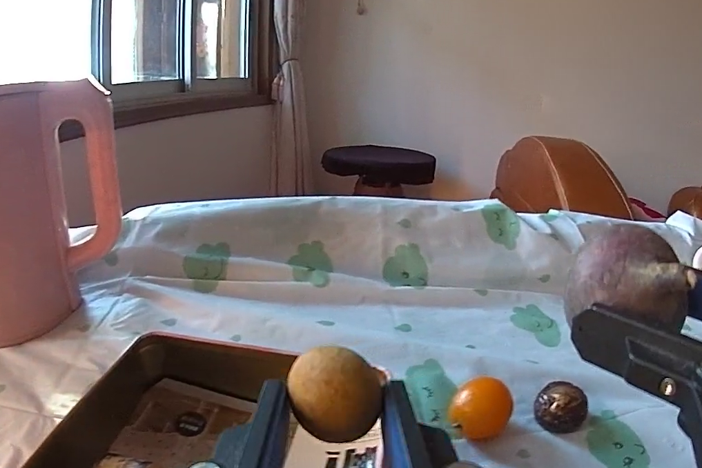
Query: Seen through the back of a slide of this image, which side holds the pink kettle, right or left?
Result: right
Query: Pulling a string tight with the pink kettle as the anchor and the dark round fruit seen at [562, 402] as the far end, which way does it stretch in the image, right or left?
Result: right
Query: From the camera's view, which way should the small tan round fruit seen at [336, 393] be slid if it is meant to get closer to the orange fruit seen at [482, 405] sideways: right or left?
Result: right
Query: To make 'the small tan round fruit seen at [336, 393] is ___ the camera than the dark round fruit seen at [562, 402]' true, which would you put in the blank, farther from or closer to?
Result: closer to
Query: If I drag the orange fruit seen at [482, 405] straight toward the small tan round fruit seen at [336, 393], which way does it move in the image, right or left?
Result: left
